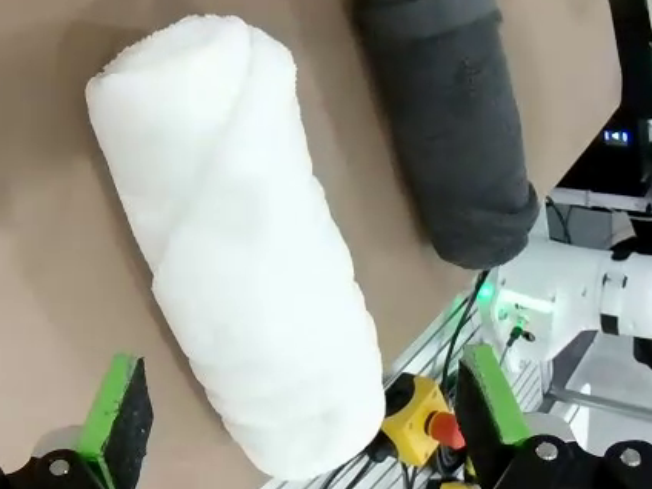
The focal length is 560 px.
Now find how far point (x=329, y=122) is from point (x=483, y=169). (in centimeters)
Just about 9.6 cm.
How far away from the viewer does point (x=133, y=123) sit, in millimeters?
Approximately 185 mm.
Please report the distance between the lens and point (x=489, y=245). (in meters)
That's 0.352 m.
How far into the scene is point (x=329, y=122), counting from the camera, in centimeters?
31.8 cm, roughly.
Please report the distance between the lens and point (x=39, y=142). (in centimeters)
Somewhere near 20.6 cm.
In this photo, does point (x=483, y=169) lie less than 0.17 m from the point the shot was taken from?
no
